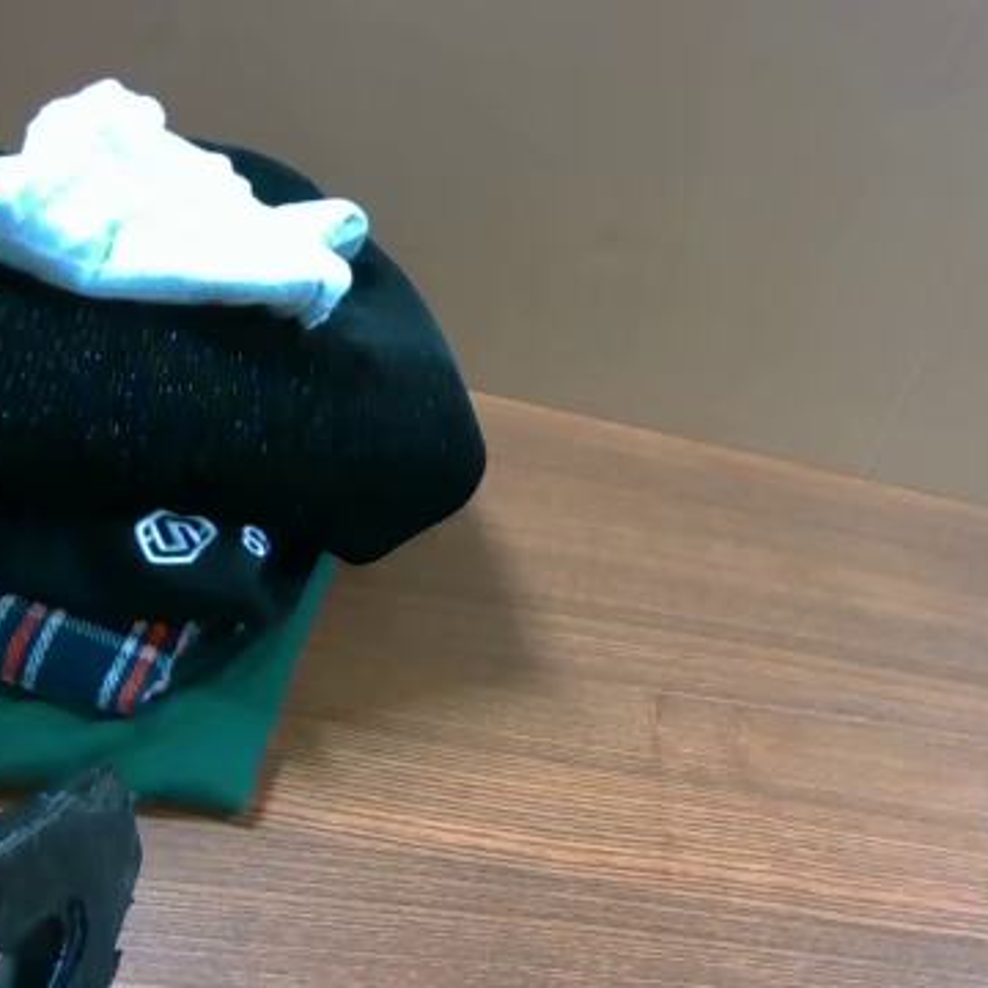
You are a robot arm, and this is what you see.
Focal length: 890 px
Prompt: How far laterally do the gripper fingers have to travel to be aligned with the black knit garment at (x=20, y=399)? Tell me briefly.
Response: Estimate: 0.152 metres left.

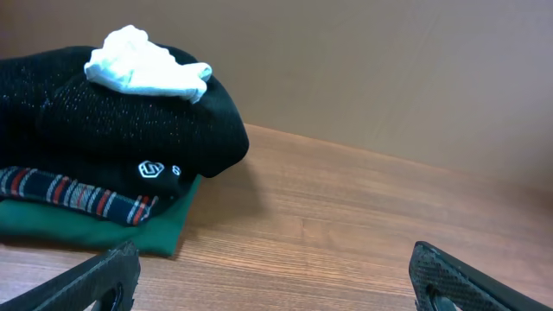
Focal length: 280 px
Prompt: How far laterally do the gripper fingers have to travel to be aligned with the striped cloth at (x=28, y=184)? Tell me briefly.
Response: Estimate: 0.228 metres left.

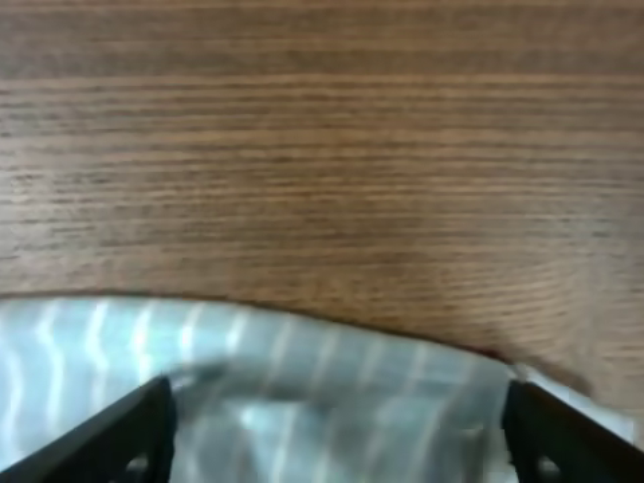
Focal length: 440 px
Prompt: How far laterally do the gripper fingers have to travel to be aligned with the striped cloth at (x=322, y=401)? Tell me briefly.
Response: Estimate: 0.006 metres left.

